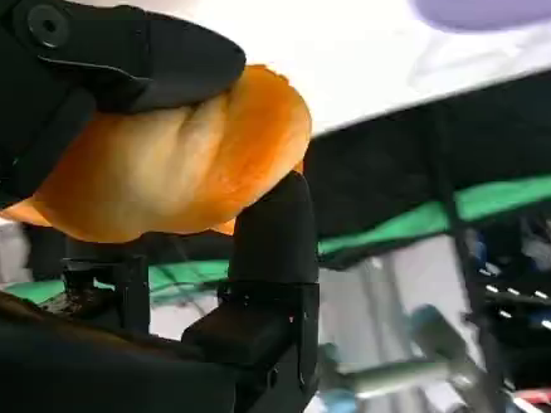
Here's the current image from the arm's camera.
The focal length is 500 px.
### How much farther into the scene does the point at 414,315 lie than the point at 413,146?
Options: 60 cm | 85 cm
60 cm

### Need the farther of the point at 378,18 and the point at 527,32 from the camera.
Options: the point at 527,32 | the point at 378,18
the point at 527,32

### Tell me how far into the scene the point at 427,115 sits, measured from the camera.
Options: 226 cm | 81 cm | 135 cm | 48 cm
81 cm

